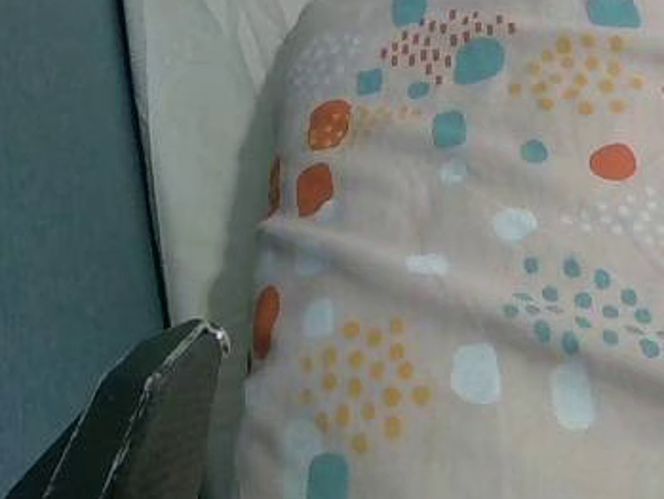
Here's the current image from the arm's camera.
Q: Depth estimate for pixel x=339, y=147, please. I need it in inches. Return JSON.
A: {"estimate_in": 14.9}
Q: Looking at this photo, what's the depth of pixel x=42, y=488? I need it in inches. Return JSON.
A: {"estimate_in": 3.0}
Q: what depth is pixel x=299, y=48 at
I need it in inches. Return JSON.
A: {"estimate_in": 18.6}
